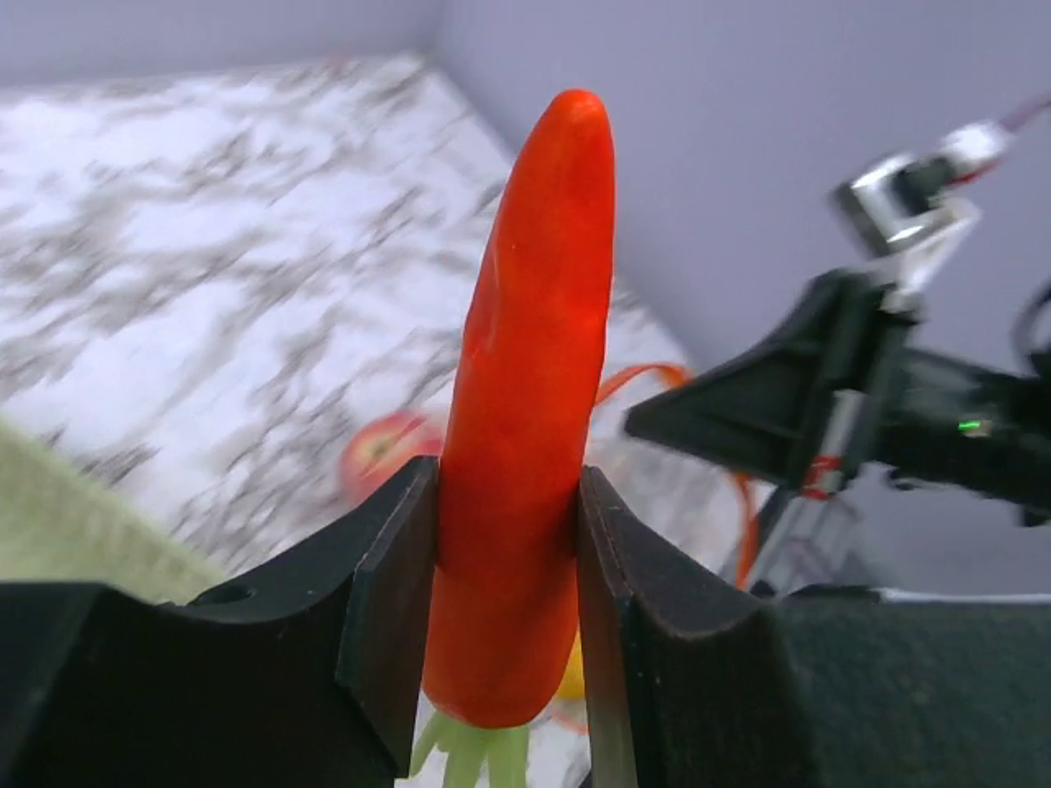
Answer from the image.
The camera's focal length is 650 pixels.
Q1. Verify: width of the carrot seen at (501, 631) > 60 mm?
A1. No

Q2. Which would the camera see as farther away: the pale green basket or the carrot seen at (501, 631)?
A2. The pale green basket.

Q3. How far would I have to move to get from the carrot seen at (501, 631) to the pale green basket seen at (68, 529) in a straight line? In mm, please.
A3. About 377 mm apart.

